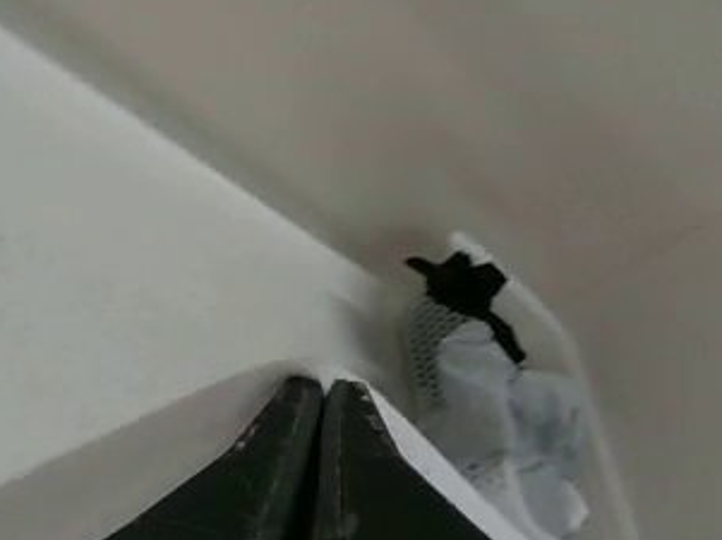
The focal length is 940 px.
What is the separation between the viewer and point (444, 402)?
0.830 m

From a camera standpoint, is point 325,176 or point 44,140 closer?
point 44,140

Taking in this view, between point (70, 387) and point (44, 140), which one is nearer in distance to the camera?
point (70, 387)

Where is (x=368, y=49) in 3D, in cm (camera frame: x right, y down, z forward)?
(0.6, -18.8, 80.7)

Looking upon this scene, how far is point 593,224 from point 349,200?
282 millimetres

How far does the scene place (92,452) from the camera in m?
0.556

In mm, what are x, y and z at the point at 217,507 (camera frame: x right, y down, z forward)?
(-14, 23, 91)

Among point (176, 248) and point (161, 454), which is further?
point (176, 248)

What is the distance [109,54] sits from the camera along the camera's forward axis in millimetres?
770

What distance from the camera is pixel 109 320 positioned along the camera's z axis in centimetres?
63.1

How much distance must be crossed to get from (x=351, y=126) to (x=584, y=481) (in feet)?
1.494

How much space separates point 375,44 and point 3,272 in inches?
15.03

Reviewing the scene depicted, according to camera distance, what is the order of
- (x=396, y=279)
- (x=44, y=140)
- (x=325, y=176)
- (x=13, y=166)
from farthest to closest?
(x=396, y=279)
(x=325, y=176)
(x=44, y=140)
(x=13, y=166)

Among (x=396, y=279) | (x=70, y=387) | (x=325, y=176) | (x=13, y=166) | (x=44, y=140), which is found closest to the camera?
(x=70, y=387)

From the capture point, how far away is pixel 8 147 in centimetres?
63.6

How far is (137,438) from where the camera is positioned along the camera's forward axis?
584mm

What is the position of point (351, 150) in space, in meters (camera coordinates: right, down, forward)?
(-0.009, -0.114, 0.902)

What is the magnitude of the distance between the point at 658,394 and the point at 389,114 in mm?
432

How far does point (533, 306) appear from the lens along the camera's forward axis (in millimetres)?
1094

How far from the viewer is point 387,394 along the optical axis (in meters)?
0.900

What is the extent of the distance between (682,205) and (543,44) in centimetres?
30.6

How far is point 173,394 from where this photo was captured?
25.51 inches

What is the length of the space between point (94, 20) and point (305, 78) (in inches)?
7.21
